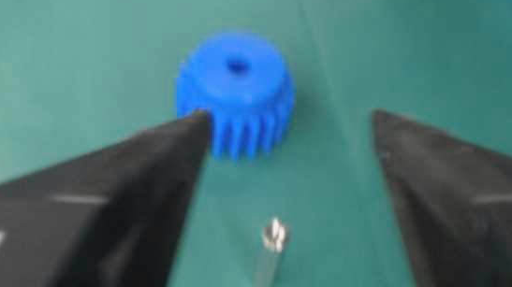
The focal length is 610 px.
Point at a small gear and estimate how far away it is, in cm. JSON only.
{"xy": [235, 78], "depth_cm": 31.4}
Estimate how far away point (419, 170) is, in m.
0.117
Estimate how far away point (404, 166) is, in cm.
12.8
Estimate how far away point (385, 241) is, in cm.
31.2
